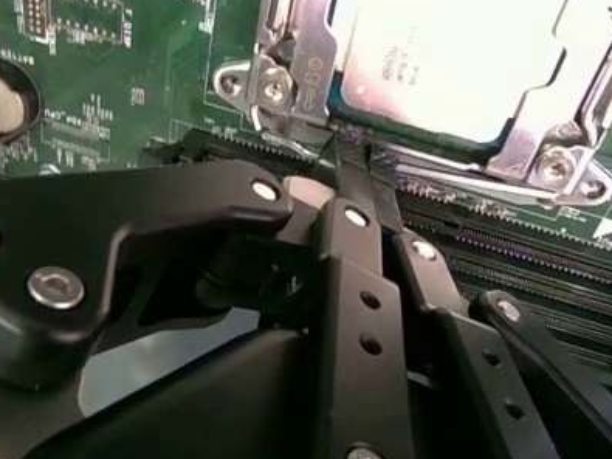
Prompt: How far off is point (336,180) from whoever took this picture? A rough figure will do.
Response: roughly 14 cm

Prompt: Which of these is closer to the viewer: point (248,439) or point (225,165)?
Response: point (248,439)

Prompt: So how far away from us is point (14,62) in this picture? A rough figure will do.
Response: roughly 17 cm

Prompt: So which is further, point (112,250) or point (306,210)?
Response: point (306,210)

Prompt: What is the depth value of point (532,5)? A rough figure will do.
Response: roughly 12 cm

